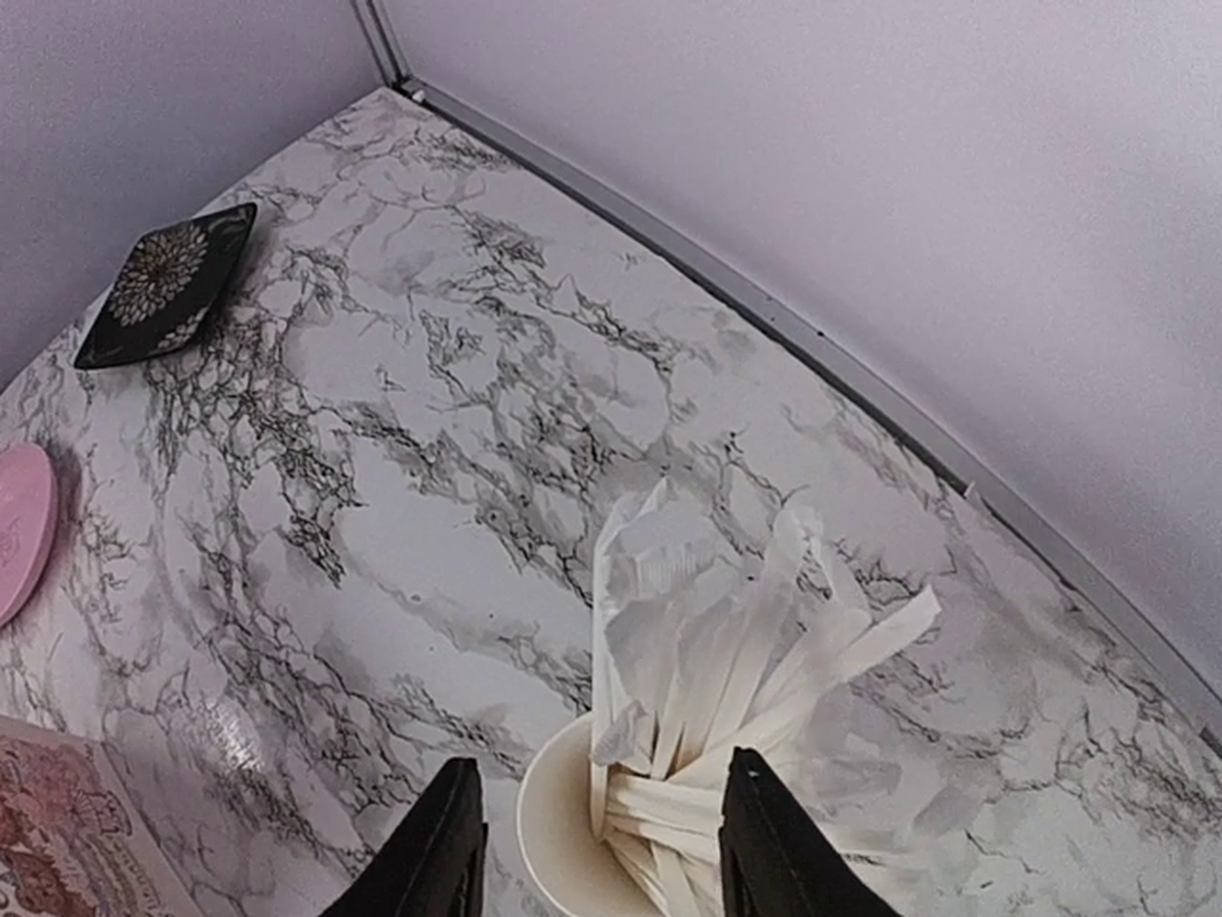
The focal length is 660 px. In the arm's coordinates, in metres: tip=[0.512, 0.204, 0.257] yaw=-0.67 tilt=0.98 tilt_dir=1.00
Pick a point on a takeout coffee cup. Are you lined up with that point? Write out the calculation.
Takeout coffee cup: at (579, 874)
Spot straight below the gripper: (655, 793)
Gap right in the picture ≈ -0.030 m
Gap up in the picture ≈ -0.031 m
Picture right, in the arm's axes = (cos(yaw), sin(yaw)) = (cos(-0.67), sin(-0.67)) = (0.784, -0.621)
Picture up, in the arm's axes = (-sin(yaw), cos(yaw)) = (0.621, 0.784)
Move = gap right × picture right + gap up × picture up = -0.030 × (0.784, -0.621) + (-0.031) × (0.621, 0.784) = (-0.043, -0.006) m
New position = tip + move = (0.512, 0.204) + (-0.043, -0.006) = (0.469, 0.198) m
Distance to move = √((-0.043)² + (-0.006)²) = 0.043 m
Lined up (within 0.02 m)? 0.043 ≥ 0.02, so no
